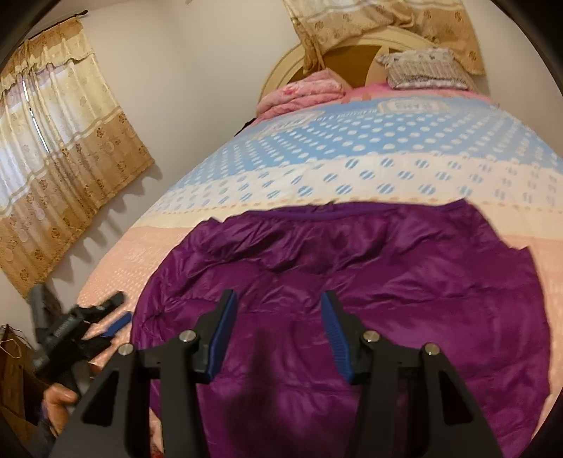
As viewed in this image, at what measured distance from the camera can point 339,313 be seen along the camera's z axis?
95mm

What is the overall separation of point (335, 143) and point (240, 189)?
10.52 inches

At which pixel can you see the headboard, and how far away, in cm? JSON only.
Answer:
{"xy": [281, 70], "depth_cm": 125.7}

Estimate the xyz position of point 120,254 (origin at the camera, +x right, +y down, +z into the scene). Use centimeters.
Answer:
(-48.7, 4.0, 56.3)

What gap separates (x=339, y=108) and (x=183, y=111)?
1346mm

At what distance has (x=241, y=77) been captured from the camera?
141.3 centimetres

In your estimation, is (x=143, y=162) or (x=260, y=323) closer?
(x=260, y=323)

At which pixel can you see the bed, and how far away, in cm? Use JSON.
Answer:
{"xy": [316, 169], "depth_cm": 42.0}

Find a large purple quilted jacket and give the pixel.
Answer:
(352,282)

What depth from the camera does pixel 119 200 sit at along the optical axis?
1.191m

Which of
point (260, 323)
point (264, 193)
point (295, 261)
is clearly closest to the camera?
point (260, 323)

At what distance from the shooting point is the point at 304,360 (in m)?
0.154

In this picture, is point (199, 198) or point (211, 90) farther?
point (211, 90)

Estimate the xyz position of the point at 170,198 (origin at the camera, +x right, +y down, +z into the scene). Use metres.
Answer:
(-0.374, -0.154, 0.715)

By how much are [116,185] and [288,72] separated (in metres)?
1.446

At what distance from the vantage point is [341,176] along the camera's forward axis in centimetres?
36.5

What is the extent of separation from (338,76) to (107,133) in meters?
1.597

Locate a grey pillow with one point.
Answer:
(422, 67)

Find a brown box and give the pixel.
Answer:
(14, 380)

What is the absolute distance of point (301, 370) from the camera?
148mm

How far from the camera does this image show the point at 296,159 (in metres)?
0.506

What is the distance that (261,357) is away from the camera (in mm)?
174

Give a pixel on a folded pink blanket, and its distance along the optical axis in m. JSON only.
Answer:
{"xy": [299, 93], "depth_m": 1.026}
